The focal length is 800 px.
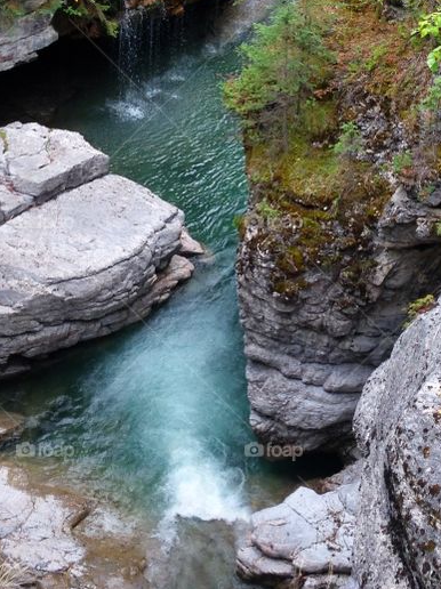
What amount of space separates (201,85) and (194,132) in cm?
255

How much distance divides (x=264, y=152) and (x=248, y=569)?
6934 mm

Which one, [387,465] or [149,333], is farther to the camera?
[149,333]

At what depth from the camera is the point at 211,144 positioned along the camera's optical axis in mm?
21649

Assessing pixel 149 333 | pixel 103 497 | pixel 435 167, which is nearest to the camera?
pixel 435 167

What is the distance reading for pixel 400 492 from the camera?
8.28 meters

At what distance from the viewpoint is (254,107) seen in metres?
14.1

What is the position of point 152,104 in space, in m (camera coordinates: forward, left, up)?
(23.01, 1.99, 5.58)

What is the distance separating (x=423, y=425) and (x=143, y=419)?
852cm

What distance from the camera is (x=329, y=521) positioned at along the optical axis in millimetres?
13132

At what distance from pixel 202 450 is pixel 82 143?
7.29 metres

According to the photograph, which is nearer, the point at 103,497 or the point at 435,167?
the point at 435,167

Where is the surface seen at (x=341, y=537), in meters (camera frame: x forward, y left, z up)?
(12.75, -1.82, -3.53)

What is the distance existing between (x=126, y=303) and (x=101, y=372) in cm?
146

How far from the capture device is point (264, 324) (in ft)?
48.1

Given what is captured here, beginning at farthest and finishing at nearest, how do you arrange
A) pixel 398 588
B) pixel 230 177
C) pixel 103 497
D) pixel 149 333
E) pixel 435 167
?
1. pixel 230 177
2. pixel 149 333
3. pixel 103 497
4. pixel 435 167
5. pixel 398 588

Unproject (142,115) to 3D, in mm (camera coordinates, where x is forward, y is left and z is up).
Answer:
(22563, 2236, 5136)

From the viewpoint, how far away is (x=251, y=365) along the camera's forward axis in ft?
50.2

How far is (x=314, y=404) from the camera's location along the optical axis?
14760 millimetres

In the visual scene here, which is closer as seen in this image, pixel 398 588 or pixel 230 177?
pixel 398 588

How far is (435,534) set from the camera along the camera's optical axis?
7687 mm

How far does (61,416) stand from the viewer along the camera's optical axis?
51.8 feet

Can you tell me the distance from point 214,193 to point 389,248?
8.07 meters
